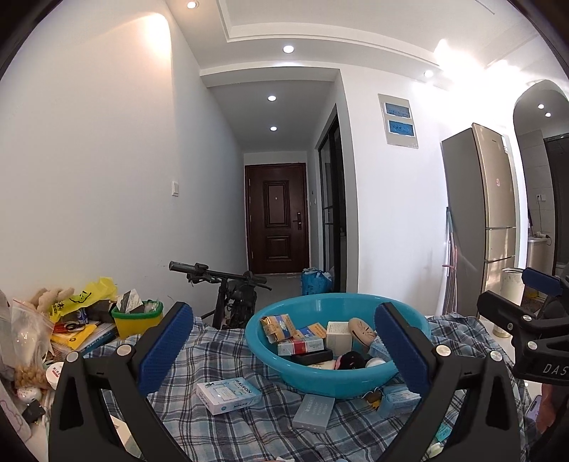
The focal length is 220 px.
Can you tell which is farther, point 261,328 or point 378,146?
point 378,146

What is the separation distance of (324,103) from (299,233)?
8.474 ft

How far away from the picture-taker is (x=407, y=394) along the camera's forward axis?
215mm

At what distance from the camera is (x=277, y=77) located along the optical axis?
1641 mm

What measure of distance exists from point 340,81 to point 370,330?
1975 millimetres

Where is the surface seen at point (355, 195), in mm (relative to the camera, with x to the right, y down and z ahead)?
(544, -339, 1597)

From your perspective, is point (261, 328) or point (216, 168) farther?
point (216, 168)

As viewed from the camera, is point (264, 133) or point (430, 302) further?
point (264, 133)

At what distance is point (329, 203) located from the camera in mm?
2883

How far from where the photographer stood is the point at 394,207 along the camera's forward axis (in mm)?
1566

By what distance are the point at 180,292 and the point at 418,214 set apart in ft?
6.297

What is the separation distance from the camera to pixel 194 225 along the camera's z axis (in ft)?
5.441

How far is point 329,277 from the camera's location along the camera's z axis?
281.3 centimetres

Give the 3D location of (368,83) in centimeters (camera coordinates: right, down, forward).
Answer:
(75.6, -140.0, 147.2)

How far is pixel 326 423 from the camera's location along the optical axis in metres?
0.210

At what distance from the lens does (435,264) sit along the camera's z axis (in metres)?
1.605

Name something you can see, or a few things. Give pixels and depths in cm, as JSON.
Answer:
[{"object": "bicycle", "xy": [228, 295], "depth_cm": 85.9}, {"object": "blue plastic basin", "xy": [285, 371], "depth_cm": 24.7}, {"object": "grey box", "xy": [315, 412], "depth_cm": 23.3}, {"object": "white RAISON box", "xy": [229, 395], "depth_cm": 25.6}]

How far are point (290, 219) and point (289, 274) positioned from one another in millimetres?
1094
